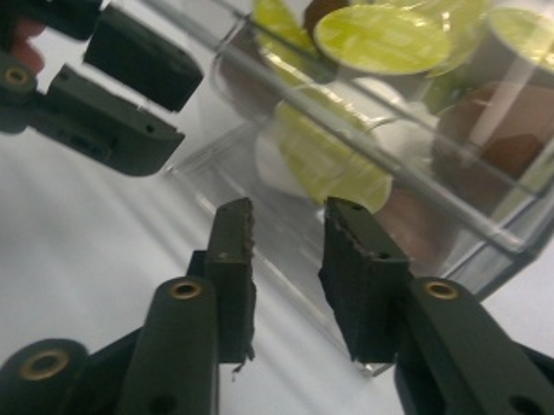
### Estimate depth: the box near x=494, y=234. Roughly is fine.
About 8cm

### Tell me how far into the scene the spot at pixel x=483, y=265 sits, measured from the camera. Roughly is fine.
About 8cm

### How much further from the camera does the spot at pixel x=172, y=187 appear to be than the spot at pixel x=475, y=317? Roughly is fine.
About 15cm

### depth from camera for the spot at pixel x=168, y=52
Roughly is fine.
About 14cm

